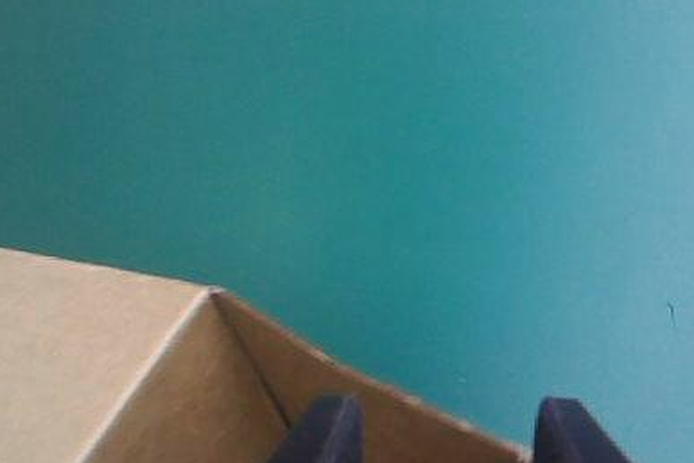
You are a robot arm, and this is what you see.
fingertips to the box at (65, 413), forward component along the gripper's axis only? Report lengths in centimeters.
It's 8.3 cm.
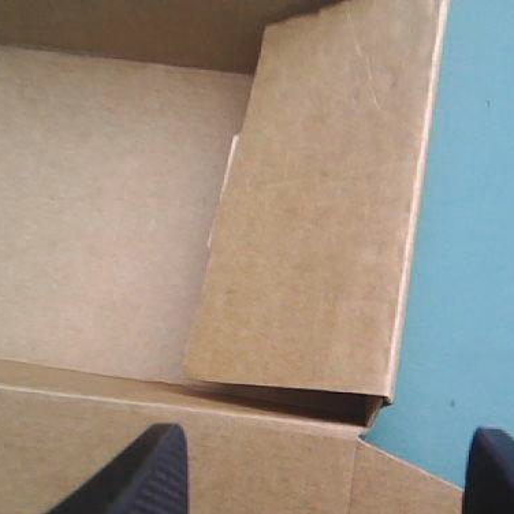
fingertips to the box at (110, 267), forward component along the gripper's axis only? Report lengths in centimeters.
It's 22.9 cm.
